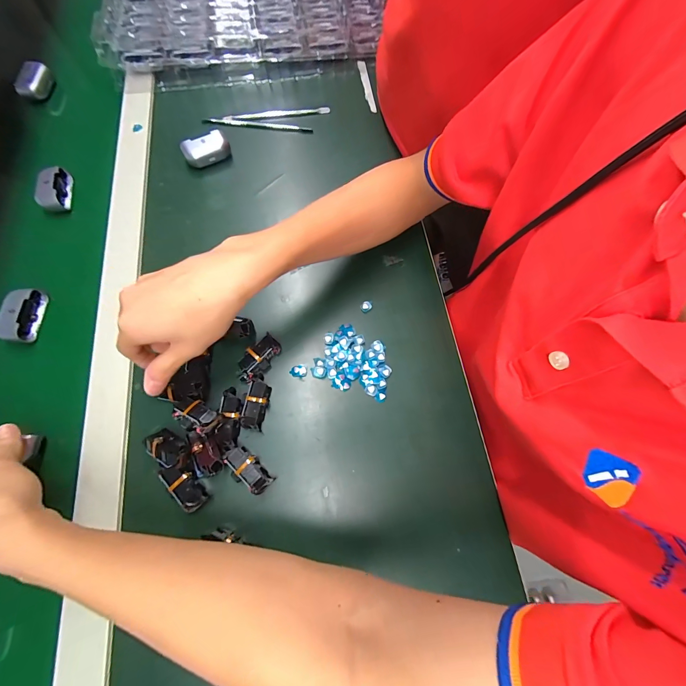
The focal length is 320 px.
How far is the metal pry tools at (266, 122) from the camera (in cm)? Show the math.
Endpoints: (202, 122), (329, 113)
Real size ≈ 18.3 cm
Apparent size = √((329 - 202)² + (122 - 113)²) = 127 px
Depth = focal length × real size / apparent size = 320 × 18.3 / 127 = 46.1 cm
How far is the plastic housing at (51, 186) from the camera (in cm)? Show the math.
Endpoints: (54, 166), (54, 212)
Real size ≈ 5.8 cm
Apparent size = 212 - 166 = 46 px
Depth = focal length × real size / apparent size = 320 × 5.8 / 46 = 40.3 cm
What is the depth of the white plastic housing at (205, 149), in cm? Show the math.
Endpoints: (184, 157), (228, 142)
Real size ≈ 6.2 cm
Apparent size = √((228 - 184)² + (157 - 142)²) = 46 px
Depth = focal length × real size / apparent size = 320 × 6.2 / 46 = 43.1 cm
